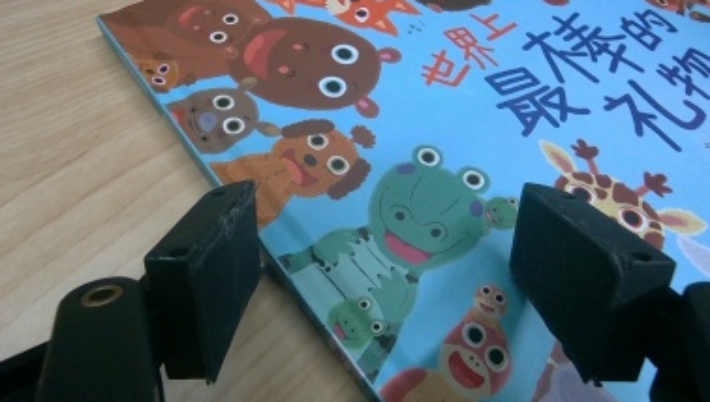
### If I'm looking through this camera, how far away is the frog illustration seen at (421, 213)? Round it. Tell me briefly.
Roughly 12 cm.

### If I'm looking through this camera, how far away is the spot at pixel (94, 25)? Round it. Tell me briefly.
Roughly 15 cm.

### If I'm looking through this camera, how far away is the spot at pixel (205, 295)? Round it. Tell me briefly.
Roughly 7 cm.

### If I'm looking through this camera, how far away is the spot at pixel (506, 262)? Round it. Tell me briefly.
Roughly 10 cm.

